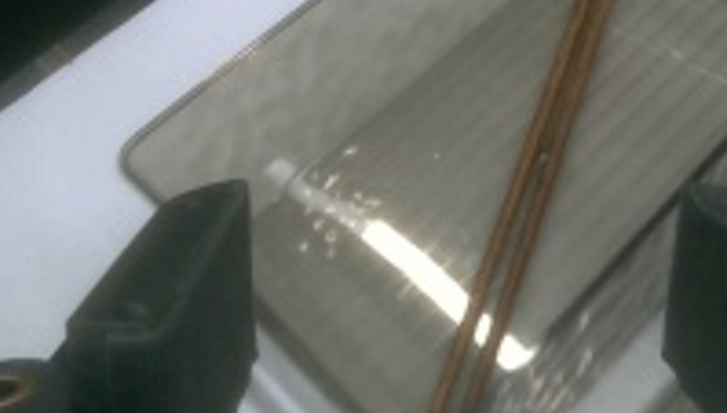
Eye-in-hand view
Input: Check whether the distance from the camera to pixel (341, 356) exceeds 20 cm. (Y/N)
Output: Y
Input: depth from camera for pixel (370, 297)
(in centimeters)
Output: About 30.7 cm
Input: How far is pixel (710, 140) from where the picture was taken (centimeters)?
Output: About 31.0 cm
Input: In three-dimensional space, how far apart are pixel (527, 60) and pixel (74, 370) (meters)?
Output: About 0.313 m
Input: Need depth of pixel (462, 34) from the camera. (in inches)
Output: About 14.5 in
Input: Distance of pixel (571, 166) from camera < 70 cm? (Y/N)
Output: Y
